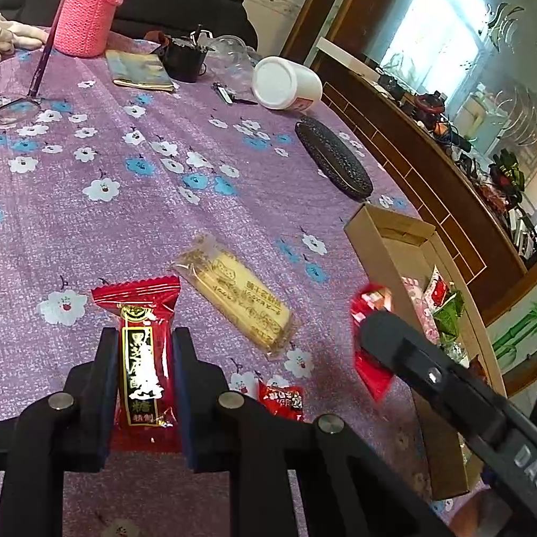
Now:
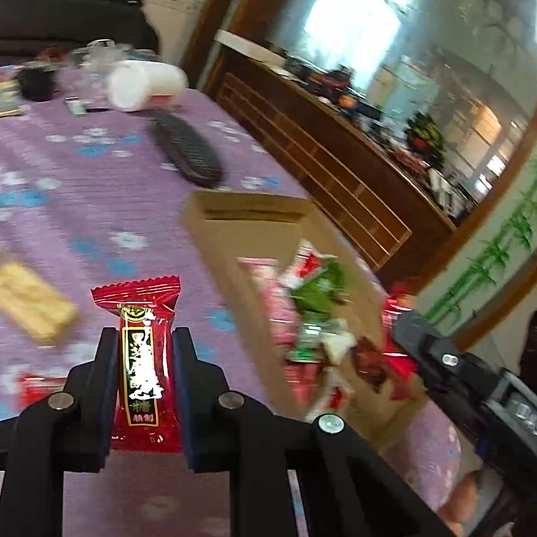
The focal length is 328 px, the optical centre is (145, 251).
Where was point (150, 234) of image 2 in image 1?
[326, 241]
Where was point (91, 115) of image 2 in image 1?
[239, 106]
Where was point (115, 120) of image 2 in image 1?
[262, 115]
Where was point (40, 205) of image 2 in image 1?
[232, 195]
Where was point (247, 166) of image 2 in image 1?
[379, 184]
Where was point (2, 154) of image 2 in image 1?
[173, 130]
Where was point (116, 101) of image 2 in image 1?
[260, 96]
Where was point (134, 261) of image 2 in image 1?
[322, 267]
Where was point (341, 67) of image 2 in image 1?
[435, 92]
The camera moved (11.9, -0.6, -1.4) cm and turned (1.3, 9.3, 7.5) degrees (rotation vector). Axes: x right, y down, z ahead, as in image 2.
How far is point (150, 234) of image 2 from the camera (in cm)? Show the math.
In image 1: (326, 241)
Lens distortion: too large to triangulate
Depth by eye ≈ 31.6 cm
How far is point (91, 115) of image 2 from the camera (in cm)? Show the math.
In image 1: (239, 106)
Lens distortion: too large to triangulate
Depth by eye ≈ 46.1 cm
